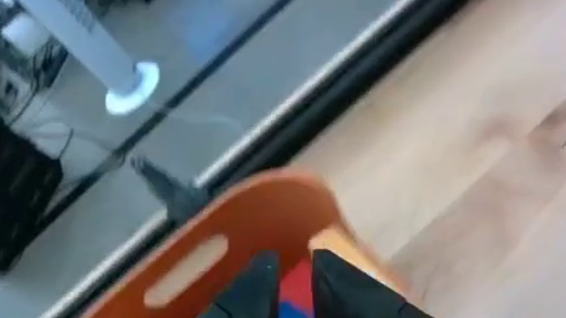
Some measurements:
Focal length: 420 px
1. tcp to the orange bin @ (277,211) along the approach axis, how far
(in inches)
The gripper's remaining advance to be level with the orange bin @ (277,211) is 3.1in.
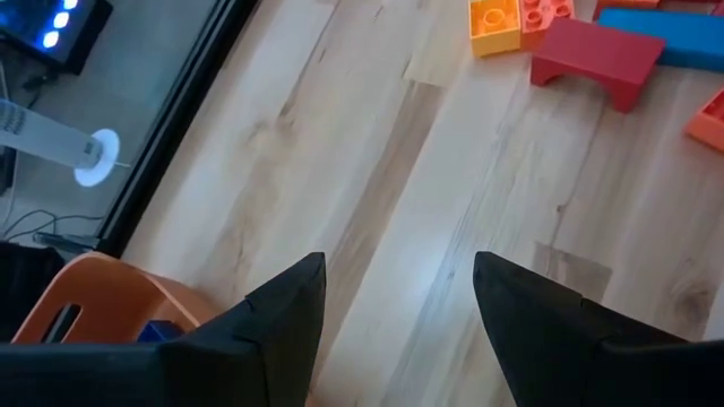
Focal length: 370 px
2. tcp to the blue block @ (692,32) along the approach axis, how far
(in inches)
The gripper's remaining advance to be level with the blue block @ (692,32) is 5.0in.
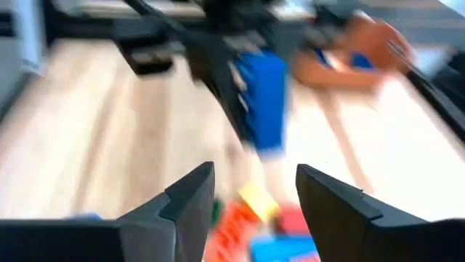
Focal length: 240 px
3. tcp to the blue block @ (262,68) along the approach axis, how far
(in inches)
The gripper's remaining advance to be level with the blue block @ (262,68) is 2.4in.
